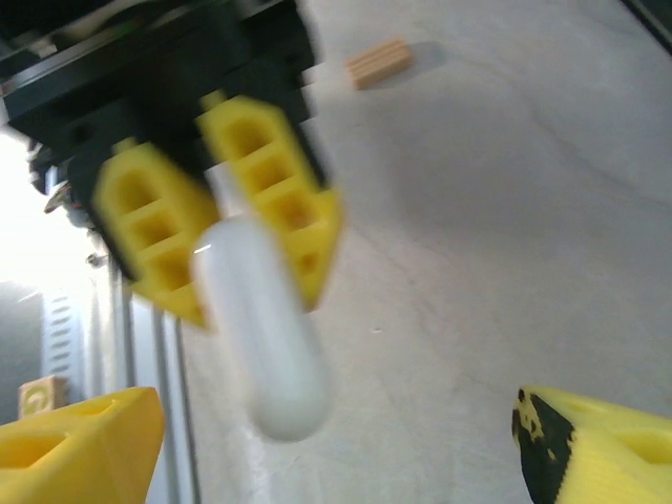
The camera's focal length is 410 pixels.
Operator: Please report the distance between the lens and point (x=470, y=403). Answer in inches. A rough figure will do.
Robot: Point (x=470, y=403) sits about 12 inches away.
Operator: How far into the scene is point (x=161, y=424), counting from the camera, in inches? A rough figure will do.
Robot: Its depth is about 4 inches.
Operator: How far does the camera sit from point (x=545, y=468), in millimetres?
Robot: Depth: 80 millimetres.
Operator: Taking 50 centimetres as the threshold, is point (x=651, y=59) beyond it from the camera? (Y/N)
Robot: N
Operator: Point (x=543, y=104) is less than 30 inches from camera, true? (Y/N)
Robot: Y
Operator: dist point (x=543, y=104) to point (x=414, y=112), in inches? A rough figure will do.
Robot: Somewhere around 4 inches.
